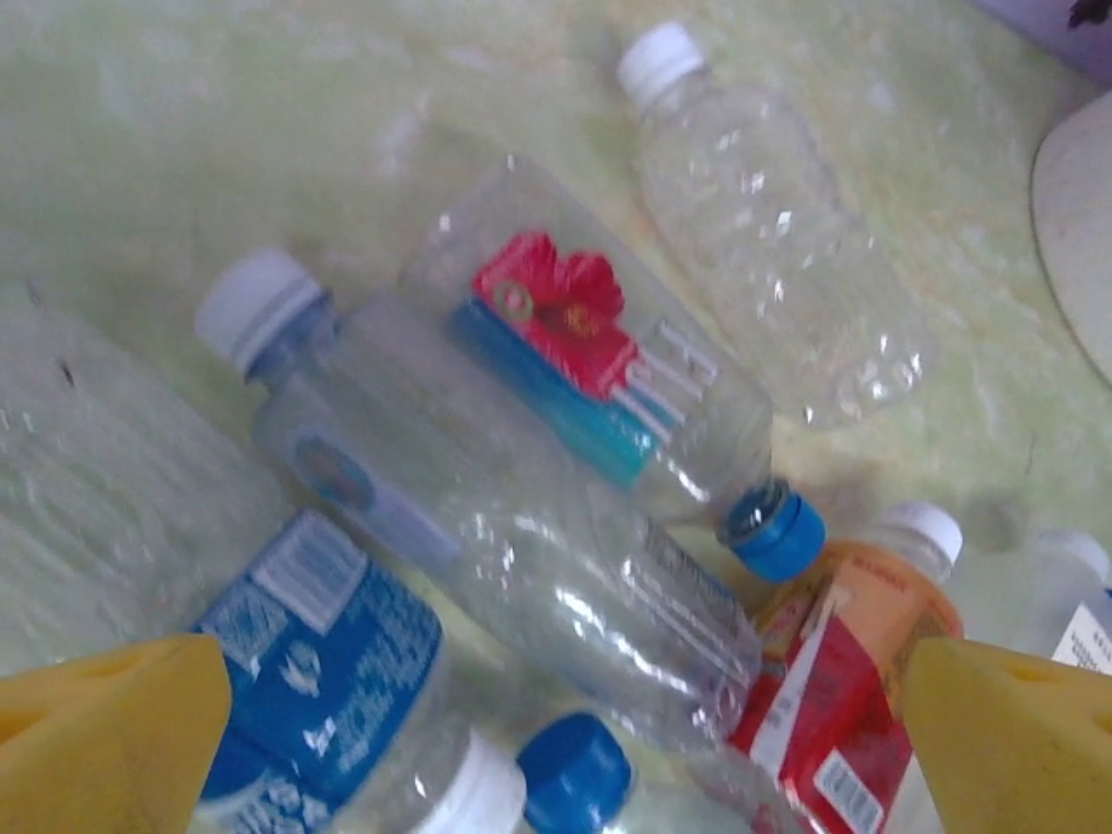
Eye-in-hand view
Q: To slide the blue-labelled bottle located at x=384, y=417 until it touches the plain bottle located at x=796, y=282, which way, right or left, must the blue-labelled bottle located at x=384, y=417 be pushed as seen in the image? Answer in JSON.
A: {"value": "right"}
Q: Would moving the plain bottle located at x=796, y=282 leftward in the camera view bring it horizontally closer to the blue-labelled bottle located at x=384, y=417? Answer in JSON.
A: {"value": "yes"}
